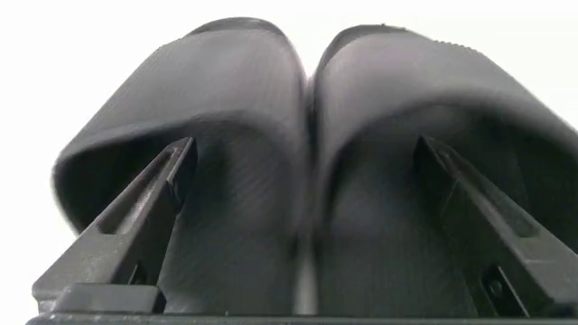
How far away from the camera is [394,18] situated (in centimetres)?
22.6

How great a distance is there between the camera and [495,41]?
207 millimetres

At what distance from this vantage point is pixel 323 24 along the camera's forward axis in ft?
0.75

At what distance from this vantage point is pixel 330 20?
22.9 centimetres

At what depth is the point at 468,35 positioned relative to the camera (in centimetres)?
21.2

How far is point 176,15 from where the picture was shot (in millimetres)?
250

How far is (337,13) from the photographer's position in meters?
0.23

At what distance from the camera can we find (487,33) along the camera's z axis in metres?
0.21
